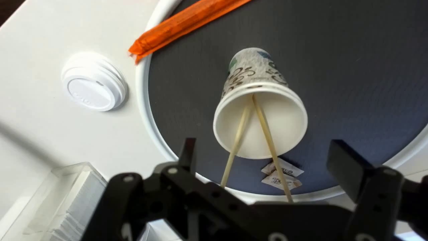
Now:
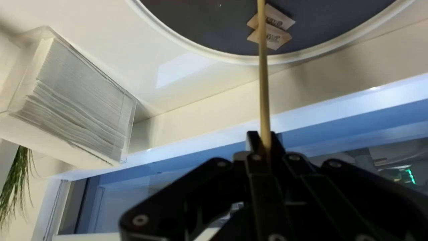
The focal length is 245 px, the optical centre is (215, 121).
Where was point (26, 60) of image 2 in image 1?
[61, 191]
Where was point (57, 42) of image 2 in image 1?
[92, 175]
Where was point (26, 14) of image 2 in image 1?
[74, 153]
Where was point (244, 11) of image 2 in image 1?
[258, 161]
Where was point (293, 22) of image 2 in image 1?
[302, 171]
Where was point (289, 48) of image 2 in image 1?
[300, 190]
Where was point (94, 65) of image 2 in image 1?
hidden
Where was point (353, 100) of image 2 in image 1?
out of view
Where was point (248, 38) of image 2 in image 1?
[262, 181]
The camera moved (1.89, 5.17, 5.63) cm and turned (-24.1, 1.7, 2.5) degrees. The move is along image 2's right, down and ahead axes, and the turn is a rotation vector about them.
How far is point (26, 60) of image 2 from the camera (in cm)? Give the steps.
Match in image 1: (61, 191)
Lens distortion: small
With the camera's turn undone = (61, 191) rotated by (24.1, -1.7, -2.5) degrees = (57, 93)
Parallax in y = 93 - 60 = 33 px
Pixels from centre = 93 - 121 = -28 px
Depth = (focal length × move down - pixels from centre × move ahead) / parallax = (245 × 5.17 - (-28) × 5.63) / 33 = (1266.65 - (-157.64)) / 33 = 1424.29 / 33 = 43.2 cm
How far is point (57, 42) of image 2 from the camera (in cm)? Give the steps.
Match in image 1: (92, 175)
Lens distortion: small
With the camera's turn undone = (92, 175) rotated by (24.1, -1.7, -2.5) degrees = (84, 76)
Parallax in y = 76 - 42 = 34 px
Pixels from centre = 76 - 121 = -45 px
Depth = (focal length × move down - pixels from centre × move ahead) / parallax = (245 × 5.17 - (-45) × 5.63) / 34 = (1266.65 - (-253.35)) / 34 = 1520 / 34 = 44.7 cm
